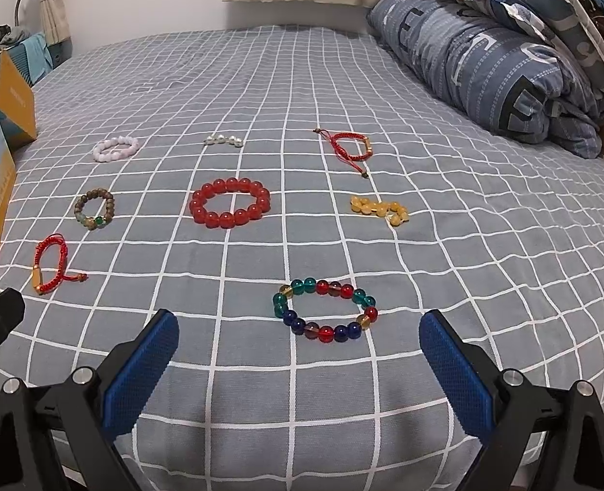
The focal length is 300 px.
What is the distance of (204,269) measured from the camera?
0.737 feet

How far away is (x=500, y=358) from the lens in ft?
0.549

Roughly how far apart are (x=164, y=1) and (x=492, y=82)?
50.10 inches

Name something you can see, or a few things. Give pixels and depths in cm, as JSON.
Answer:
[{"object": "folded quilt", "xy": [488, 56], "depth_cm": 41.0}]

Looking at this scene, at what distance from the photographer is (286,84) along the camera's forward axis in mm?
621

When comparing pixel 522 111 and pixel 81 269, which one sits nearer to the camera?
pixel 81 269

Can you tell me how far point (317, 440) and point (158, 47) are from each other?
4.111 ft

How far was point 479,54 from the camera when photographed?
42.7 centimetres

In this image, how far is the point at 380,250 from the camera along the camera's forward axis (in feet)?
0.818

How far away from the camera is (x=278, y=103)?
0.504 m

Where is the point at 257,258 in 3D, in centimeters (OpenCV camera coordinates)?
(-3.5, 1.1, 23.8)

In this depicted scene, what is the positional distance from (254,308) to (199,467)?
0.114 metres

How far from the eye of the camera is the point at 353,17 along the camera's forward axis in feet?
3.183

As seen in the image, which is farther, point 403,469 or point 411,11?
point 411,11

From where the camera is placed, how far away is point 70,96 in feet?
2.019

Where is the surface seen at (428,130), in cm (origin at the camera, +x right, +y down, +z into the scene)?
(20.4, -18.3, 42.4)

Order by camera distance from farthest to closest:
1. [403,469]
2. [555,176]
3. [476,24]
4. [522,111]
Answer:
[476,24], [522,111], [555,176], [403,469]

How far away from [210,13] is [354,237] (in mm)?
1243
